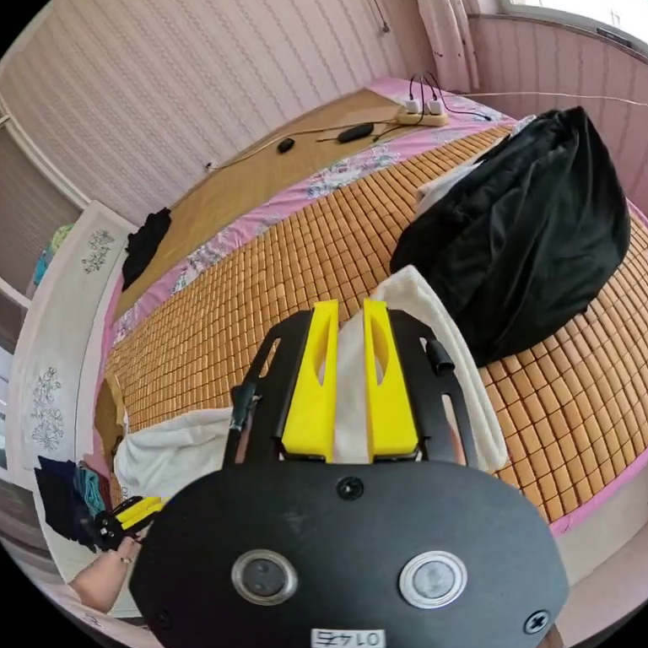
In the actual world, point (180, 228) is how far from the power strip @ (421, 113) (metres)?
1.341 m.
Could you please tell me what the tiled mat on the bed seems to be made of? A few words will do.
Bamboo or wood pieces
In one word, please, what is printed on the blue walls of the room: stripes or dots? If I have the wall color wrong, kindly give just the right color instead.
Pink
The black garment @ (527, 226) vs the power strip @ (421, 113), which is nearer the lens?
The black garment.
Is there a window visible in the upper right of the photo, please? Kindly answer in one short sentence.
Yes, part of a window is visible in the upper right.
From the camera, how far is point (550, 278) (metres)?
0.203 m.
